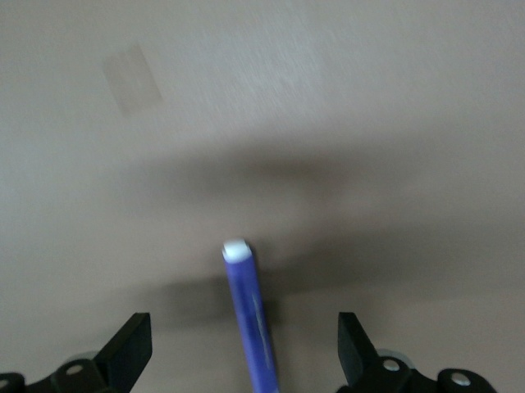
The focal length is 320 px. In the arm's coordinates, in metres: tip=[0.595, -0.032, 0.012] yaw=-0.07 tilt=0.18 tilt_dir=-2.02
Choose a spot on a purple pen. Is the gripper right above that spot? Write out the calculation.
Purple pen: pixel (250, 315)
Spot straight below the gripper: (247, 306)
Error right in the image ≈ 0.001 m
Error up in the image ≈ -0.007 m
Image right, in the arm's axes = (cos(yaw), sin(yaw)) = (cos(-0.07), sin(-0.07)) = (0.998, -0.070)
Image up, in the arm's axes = (-sin(yaw), cos(yaw)) = (0.070, 0.998)
Move = error right · image right + error up · image up = 0.001 · (0.998, -0.070) + (-0.007) · (0.070, 0.998) = (0.001, -0.007) m
Target = tip + move = (0.595, -0.032) + (0.001, -0.007) = (0.596, -0.039) m
Distance to move = √(0.001² + (-0.007)²) = 0.007 m
Lined up (within 0.02 m)? 0.007 < 0.02, so yes
